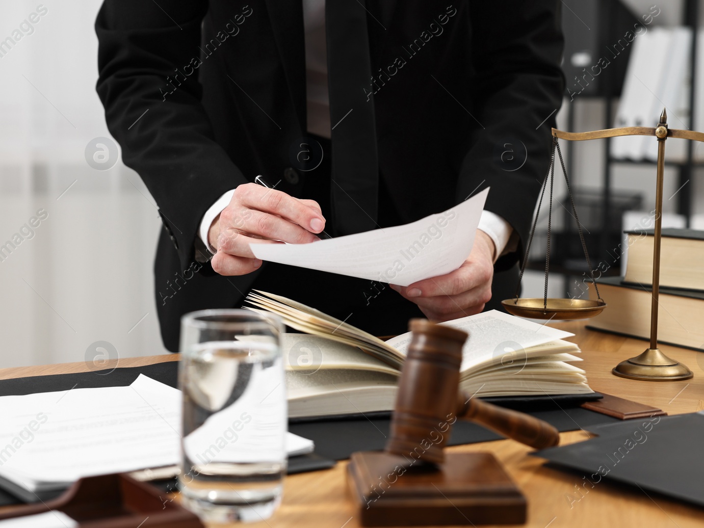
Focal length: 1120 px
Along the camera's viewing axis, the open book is 40 inches out.
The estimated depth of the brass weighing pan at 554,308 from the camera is 46 inches.
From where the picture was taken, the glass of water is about 30 inches away.
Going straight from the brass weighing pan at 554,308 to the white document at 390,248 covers 9 inches.
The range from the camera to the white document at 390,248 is 41 inches.
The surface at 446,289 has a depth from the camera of 48 inches.
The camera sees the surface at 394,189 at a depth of 59 inches.
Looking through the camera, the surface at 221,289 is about 58 inches away.
